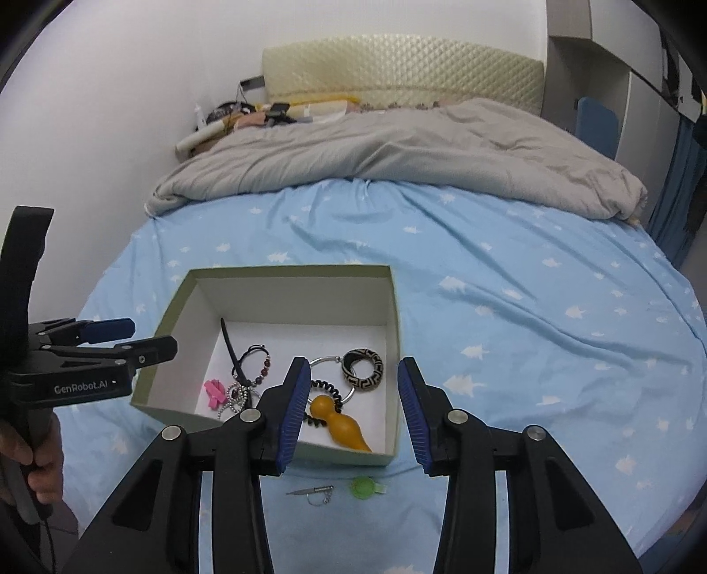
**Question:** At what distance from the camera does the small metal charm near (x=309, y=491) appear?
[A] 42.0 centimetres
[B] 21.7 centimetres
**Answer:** B

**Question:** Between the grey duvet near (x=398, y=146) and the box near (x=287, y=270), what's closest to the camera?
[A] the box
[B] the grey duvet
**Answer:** A

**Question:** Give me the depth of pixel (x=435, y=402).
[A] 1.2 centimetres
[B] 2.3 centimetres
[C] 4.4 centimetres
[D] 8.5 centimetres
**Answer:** D

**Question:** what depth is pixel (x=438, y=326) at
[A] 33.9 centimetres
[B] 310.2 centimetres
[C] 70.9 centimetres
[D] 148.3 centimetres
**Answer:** A

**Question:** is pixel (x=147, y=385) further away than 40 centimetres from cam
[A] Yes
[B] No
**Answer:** B

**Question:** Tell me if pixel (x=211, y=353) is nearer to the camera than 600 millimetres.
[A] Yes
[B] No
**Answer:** A

